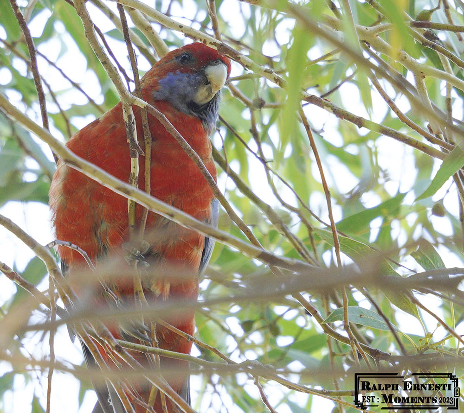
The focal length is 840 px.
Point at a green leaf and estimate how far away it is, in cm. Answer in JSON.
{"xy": [384, 267], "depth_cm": 44.5}
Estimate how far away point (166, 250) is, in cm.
53.9
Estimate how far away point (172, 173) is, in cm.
53.1
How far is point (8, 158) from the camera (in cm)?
59.6
